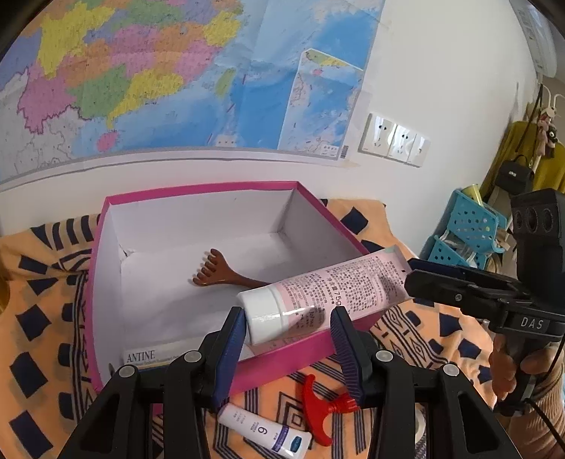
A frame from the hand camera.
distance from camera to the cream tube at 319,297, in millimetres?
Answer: 128
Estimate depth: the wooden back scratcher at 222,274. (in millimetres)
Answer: 308
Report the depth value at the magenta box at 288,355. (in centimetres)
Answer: 16.4
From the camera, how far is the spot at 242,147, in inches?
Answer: 13.9
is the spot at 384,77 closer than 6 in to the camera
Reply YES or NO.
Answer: NO
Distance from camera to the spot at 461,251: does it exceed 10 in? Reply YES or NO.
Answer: YES
